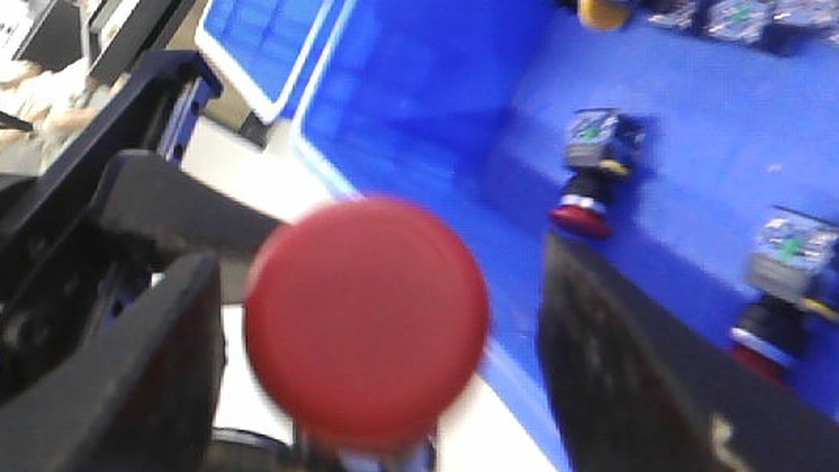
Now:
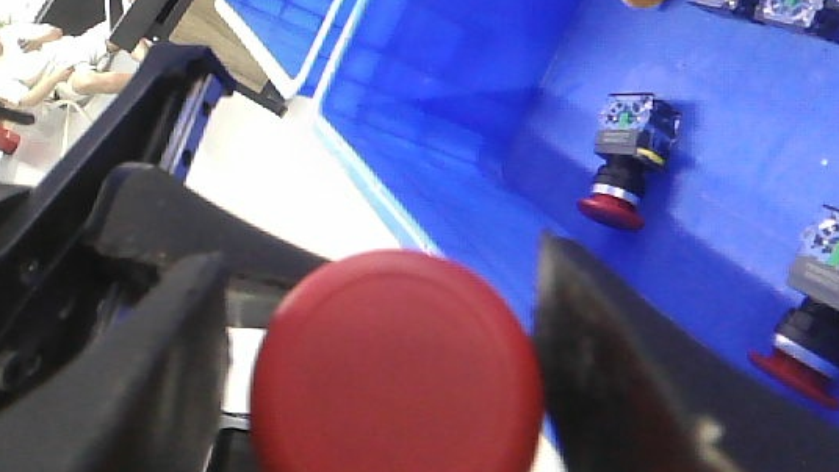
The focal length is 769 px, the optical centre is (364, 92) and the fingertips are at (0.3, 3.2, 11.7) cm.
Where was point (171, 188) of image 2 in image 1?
[168, 170]
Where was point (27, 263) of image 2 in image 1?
[36, 240]
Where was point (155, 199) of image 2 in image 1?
[153, 180]
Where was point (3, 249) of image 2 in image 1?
[16, 225]
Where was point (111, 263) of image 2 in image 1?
[113, 241]
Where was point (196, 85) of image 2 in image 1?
[186, 86]
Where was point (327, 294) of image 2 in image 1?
[312, 236]
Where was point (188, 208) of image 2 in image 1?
[184, 188]
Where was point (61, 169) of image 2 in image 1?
[64, 160]
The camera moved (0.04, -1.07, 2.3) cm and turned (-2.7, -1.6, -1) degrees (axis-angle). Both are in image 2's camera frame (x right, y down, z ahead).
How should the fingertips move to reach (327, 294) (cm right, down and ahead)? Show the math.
Match in image 1: (312, 236)
Lens distortion: small
Without the rotation = (312, 236) rotated by (2.7, 1.6, 1) degrees = (332, 198)
Shift in y = 198 - 294 = -96 px
Pixels from centre = 198 - 92 = 106 px
Depth = (focal length * move down - pixels from centre * move ahead) / shift = (769 * (-1.07) - 106 * 2.3) / (-96) = (-822.83 - 243.8) / (-96) = -1066.63 / (-96) = 11.1 cm
Right of the camera = (x - centre x) * depth / focal length = (327 - 364) * 11.1 / 769 = -0.5 cm
Down from the camera = (y - centre y) * depth / focal length = (294 - 92) * 11.1 / 769 = 2.9 cm
Offset = (right, down, depth) - fingertips = (-0.5, 2.9, 11.1) - (0.3, 3.2, 11.7) = (-0.8, -0.3, -0.6) cm
Between the fingers? yes
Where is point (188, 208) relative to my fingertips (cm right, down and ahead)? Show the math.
Match in image 1: (184, 188)
Lens distortion: small
Without the rotation = (184, 188) rotated by (2.7, 1.6, 1) degrees = (206, 148)
Shift in y = 148 - 208 = -60 px
Pixels from centre = 148 - 92 = 56 px
Depth = (focal length * move down - pixels from centre * move ahead) / shift = (769 * (-1.07) - 56 * 2.3) / (-60) = (-822.83 - 128.8) / (-60) = -951.63 / (-60) = 15.9 cm
Right of the camera = (x - centre x) * depth / focal length = (188 - 364) * 15.9 / 769 = -3.6 cm
Down from the camera = (y - centre y) * depth / focal length = (208 - 92) * 15.9 / 769 = 2.4 cm
Offset = (right, down, depth) - fingertips = (-3.6, 2.4, 15.9) - (0.3, 3.2, 11.7) = (-3.9, -0.8, 4.2) cm
Between the fingers? no
